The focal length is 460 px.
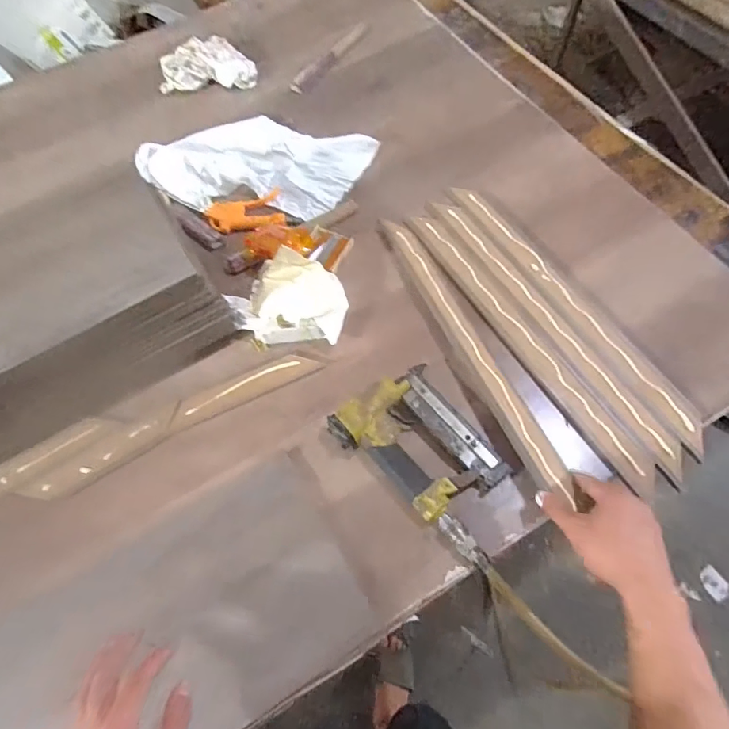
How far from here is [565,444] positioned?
1.918 feet

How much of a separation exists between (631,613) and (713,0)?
5.441 ft

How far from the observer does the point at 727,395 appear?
59.6 cm

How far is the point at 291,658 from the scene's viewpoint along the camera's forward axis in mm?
491

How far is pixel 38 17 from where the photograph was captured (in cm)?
179.9

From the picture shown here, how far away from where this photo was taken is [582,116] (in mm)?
835

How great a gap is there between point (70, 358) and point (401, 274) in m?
0.455

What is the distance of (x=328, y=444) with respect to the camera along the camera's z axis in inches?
23.60

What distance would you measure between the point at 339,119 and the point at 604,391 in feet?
2.226

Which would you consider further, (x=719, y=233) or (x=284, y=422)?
(x=719, y=233)

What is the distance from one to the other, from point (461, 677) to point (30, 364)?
1281mm

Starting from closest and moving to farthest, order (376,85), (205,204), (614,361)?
(614,361) < (205,204) < (376,85)

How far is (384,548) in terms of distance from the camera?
539mm

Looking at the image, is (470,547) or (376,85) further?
(376,85)

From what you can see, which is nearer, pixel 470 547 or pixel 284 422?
pixel 470 547

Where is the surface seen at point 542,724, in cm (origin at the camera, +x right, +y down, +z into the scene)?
(44.8, 90.7, 117.1)

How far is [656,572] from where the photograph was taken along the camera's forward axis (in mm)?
425

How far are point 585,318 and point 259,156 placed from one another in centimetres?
59.2

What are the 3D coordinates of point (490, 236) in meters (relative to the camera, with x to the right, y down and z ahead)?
(0.195, -0.199, 0.722)

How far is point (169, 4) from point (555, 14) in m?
1.697

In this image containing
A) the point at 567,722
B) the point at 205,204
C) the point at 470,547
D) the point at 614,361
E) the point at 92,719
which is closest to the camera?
the point at 92,719

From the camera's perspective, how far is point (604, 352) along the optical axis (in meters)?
0.627

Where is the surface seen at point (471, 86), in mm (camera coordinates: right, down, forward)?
(197, -509, 853)
